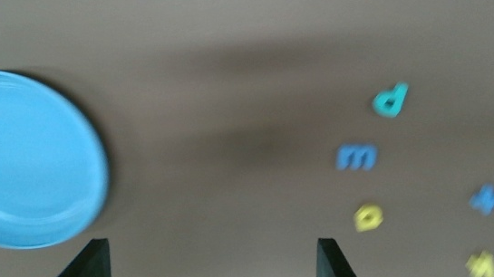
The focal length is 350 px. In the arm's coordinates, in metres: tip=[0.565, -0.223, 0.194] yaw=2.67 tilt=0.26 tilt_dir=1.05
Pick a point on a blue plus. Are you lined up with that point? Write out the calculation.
Blue plus: at (486, 200)
Where the gripper would land: (228, 105)
Gap right in the image ≈ 0.281 m
Gap up in the image ≈ -0.114 m
Image right, in the arm's axes = (cos(yaw), sin(yaw)) = (cos(2.67), sin(2.67)) = (-0.891, 0.454)
Image up, in the arm's axes = (-sin(yaw), cos(yaw)) = (-0.454, -0.891)
Move = gap right × image right + gap up × image up = 0.281 × (-0.891, 0.454) + (-0.114) × (-0.454, -0.891) = (-0.199, 0.229) m
Goal = tip + move = (0.565, -0.223) + (-0.199, 0.229) = (0.366, 0.006) m
Length of the move = √((-0.199)² + 0.229²) = 0.303 m
Lined up (within 0.02 m)? 0.303 ≥ 0.02, so no
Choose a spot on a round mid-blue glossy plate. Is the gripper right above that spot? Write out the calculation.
Round mid-blue glossy plate: at (25, 158)
Where the gripper would land: (228, 105)
Gap right in the image ≈ -0.215 m
Gap up in the image ≈ -0.051 m
Image right, in the arm's axes = (cos(yaw), sin(yaw)) = (cos(2.67), sin(2.67)) = (-0.891, 0.454)
Image up, in the arm's axes = (-sin(yaw), cos(yaw)) = (-0.454, -0.891)
Move = gap right × image right + gap up × image up = -0.215 × (-0.891, 0.454) + (-0.051) × (-0.454, -0.891) = (0.215, -0.052) m
Goal = tip + move = (0.565, -0.223) + (0.215, -0.052) = (0.780, -0.275) m
Length of the move = √(0.215² + (-0.052)²) = 0.221 m
Lined up (within 0.02 m)? 0.221 ≥ 0.02, so no
